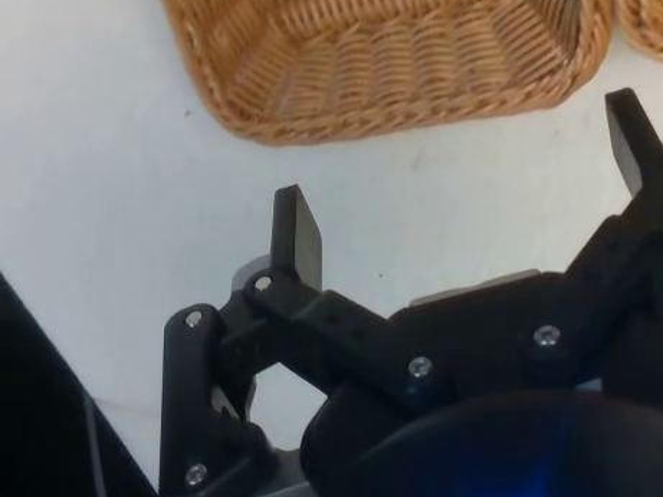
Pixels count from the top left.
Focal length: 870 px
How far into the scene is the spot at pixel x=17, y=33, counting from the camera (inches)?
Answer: 19.6 inches
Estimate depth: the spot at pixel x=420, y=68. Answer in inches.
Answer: 17.4 inches
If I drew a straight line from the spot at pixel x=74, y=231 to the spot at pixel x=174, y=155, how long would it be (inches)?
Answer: 3.9 inches
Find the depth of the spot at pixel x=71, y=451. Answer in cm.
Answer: 90.1 centimetres
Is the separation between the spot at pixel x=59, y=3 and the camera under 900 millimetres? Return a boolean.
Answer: True
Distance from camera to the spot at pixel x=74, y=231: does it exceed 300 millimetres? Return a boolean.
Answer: True
